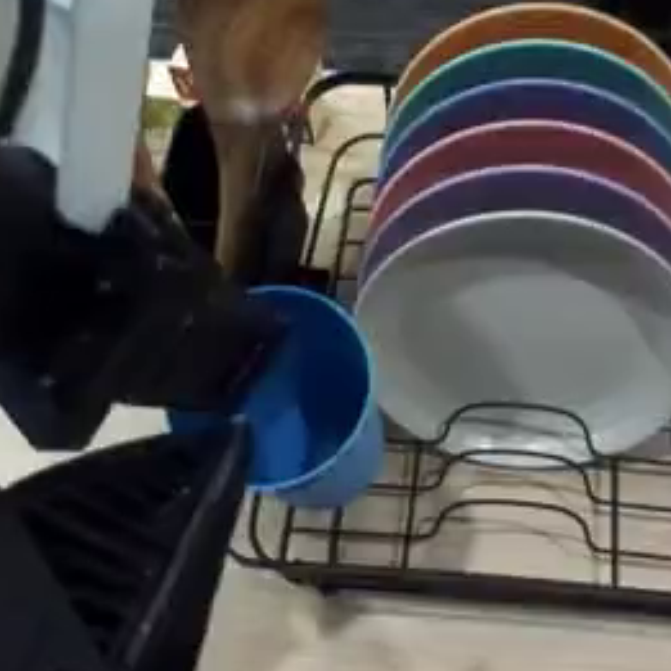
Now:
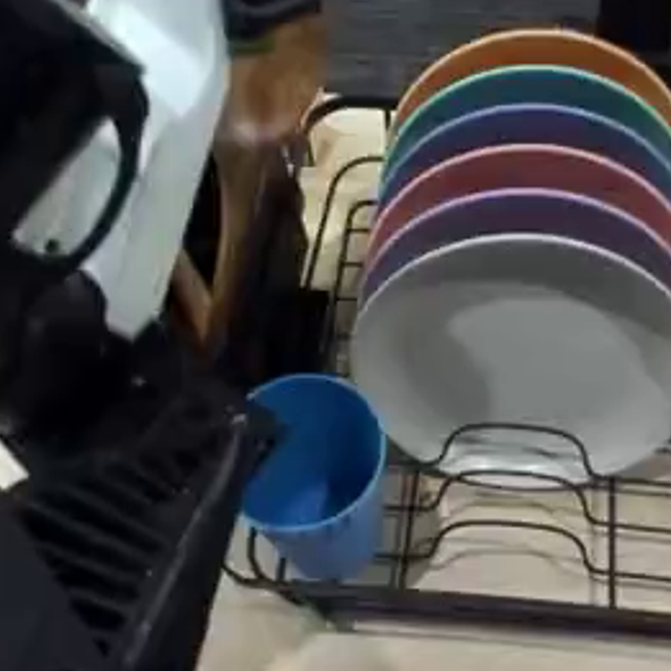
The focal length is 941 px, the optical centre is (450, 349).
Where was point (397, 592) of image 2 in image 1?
[399, 571]
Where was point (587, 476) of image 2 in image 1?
[590, 456]
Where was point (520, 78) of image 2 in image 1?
[522, 53]
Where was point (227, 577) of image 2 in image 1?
[230, 560]
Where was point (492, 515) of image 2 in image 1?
[494, 494]
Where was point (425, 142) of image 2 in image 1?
[426, 118]
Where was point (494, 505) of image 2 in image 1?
[497, 484]
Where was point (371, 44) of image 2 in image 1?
[372, 23]
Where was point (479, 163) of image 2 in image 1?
[481, 139]
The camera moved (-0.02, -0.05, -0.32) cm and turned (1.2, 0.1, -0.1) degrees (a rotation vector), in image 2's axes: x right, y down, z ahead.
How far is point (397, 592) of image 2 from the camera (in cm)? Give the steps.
Same point in image 1: (399, 571)
Lens distortion: small
With the camera's turn undone = (399, 571) rotated by (-1.2, -0.1, 0.1) degrees = (397, 592)
Shift in x = 397 - 397 = 0 px, too small to triangulate
Depth by eye: about 41.6 cm
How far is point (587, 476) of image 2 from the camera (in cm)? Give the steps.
Same point in image 1: (590, 456)
Lens distortion: small
With the camera's turn undone = (590, 456) rotated by (-1.2, -0.1, 0.1) degrees = (588, 476)
Shift in x = 588 - 587 = 1 px, too small to triangulate
Depth by eye: about 52.4 cm
